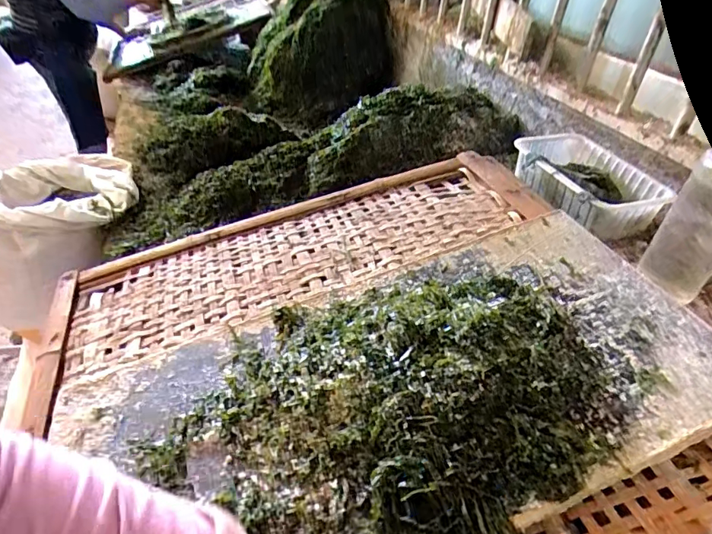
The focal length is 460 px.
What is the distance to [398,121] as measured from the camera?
1034 millimetres

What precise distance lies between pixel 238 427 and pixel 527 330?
0.331 meters

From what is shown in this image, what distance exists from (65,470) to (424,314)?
355mm

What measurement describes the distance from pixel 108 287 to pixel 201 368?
321 millimetres

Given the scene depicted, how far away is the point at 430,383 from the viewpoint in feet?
1.492

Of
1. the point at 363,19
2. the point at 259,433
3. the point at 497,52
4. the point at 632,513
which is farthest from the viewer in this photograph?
the point at 363,19

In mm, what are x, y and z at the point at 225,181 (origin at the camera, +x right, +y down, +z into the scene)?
(-300, -197, 1061)

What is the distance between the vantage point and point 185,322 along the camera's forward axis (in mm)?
673

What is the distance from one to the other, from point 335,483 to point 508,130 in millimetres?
972

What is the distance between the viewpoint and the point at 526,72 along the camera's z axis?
1.051 m

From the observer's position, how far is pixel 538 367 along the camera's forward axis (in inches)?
18.65

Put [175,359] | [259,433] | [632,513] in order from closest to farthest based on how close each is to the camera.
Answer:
[632,513], [259,433], [175,359]

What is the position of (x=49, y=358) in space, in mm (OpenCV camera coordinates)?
(-826, 247, 1246)

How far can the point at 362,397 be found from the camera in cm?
47.6

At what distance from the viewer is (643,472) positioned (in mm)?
426

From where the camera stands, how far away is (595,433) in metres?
0.439

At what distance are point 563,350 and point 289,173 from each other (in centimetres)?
73.6

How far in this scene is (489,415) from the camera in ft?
1.419

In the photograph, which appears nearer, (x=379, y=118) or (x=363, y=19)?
(x=379, y=118)

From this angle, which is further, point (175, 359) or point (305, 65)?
point (305, 65)

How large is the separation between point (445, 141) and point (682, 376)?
2.489 ft

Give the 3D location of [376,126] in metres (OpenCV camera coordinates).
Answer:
(0.044, -0.309, 1.018)

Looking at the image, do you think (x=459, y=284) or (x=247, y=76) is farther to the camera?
(x=247, y=76)
